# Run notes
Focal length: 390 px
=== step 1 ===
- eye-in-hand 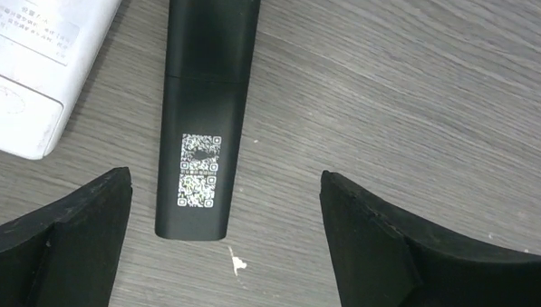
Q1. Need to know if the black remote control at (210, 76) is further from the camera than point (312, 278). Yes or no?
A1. No

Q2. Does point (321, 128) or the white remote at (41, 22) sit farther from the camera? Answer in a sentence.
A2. Point (321, 128) is the more distant one.

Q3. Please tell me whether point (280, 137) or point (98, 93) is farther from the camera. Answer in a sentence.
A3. That would be point (280, 137).

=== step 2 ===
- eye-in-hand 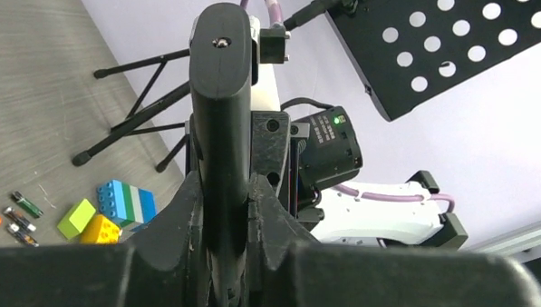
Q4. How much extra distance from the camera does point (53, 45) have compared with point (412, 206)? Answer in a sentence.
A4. My estimate is 181 mm.

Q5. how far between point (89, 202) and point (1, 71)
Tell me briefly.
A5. Just about 226 mm.

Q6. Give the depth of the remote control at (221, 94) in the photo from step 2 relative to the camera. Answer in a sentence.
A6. It's 84 mm away.

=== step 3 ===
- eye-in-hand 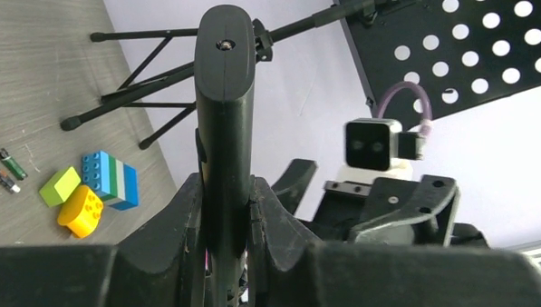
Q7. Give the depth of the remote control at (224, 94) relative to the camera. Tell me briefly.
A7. 83 mm, roughly.

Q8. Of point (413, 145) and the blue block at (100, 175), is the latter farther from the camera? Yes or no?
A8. Yes

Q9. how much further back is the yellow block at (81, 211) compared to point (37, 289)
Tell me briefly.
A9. 438 mm more distance.

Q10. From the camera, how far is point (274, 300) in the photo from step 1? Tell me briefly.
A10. 264 mm.

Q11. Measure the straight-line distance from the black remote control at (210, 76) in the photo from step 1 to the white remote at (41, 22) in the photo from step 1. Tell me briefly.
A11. Around 73 mm, point to point.

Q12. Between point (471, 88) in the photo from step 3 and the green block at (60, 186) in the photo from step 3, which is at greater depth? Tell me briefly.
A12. Point (471, 88) in the photo from step 3, I'd say.

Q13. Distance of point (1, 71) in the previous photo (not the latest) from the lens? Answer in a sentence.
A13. The camera is 513 mm from point (1, 71) in the previous photo (not the latest).

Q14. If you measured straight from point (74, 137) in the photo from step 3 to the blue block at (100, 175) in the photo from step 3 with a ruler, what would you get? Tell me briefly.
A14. About 73 mm.

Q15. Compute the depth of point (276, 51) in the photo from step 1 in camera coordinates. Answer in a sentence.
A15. I'd say 190 mm.

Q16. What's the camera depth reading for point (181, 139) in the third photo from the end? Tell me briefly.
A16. Around 185 mm.

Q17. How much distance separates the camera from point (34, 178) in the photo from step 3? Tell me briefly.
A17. Close to 455 mm.

